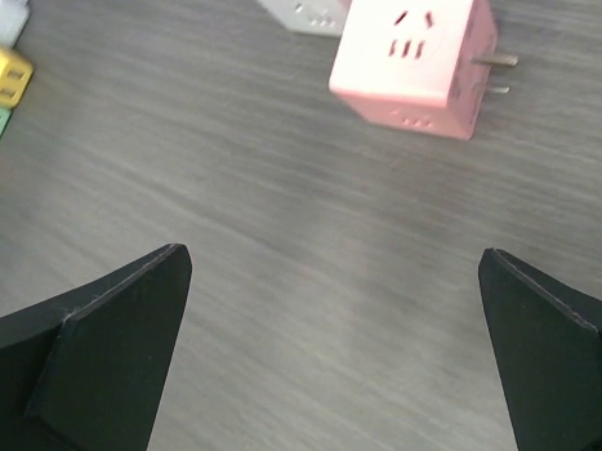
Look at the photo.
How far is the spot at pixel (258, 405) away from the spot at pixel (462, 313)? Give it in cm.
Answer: 13.1 cm
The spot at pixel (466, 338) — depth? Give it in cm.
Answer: The depth is 24.7 cm.
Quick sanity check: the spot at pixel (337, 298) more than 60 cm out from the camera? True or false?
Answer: false
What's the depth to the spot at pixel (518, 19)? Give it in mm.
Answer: 252 mm from the camera.
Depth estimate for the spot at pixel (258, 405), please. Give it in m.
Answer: 0.300 m from the camera.
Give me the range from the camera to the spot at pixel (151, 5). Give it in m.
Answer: Roughly 0.388 m from the viewpoint.
